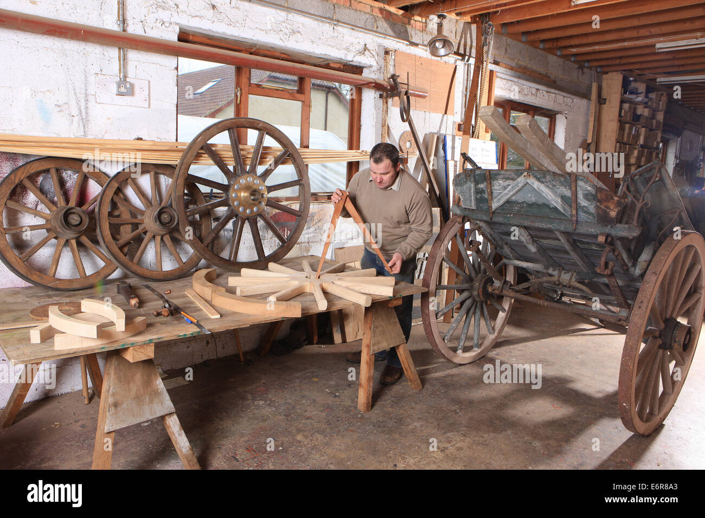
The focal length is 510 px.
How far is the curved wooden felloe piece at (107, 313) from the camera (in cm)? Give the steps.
Endpoints: (81, 300), (125, 324)
Actual size ≈ 21.5 cm
Size in pixels = √((125 - 81)² + (324 - 300)²) = 50 px
Distance = focal length × actual size / size in pixels = 510 × 21.5 / 50 = 219.3 cm
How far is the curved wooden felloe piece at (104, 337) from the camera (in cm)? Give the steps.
Endpoints: (54, 344), (146, 325)
Actual size ≈ 37.5 cm
Size in pixels = √((146 - 54)² + (344 - 325)²) = 94 px
Distance = focal length × actual size / size in pixels = 510 × 37.5 / 94 = 203.5 cm
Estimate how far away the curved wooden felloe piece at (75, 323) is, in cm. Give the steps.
Endpoints: (48, 314), (98, 334)
Actual size ≈ 20.8 cm
Size in pixels = √((98 - 48)² + (334 - 314)²) = 54 px
Distance = focal length × actual size / size in pixels = 510 × 20.8 / 54 = 196.4 cm
